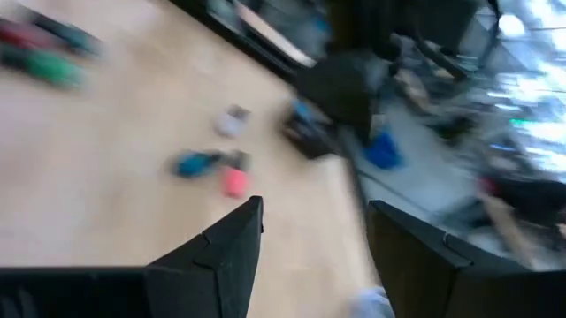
> Centring the teal bottle at (x=196, y=163) horizontally in the frame: does it need to travel right or left?
Right.
> Would the gripper be moving away from the pink bottle at (x=235, y=184) if it shifted to the right? Write 1 for yes and 0 for no.
1
